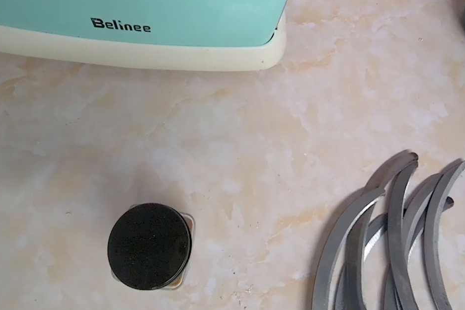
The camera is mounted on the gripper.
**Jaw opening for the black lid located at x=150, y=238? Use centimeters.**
4.2

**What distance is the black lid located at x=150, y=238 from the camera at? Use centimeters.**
17.5

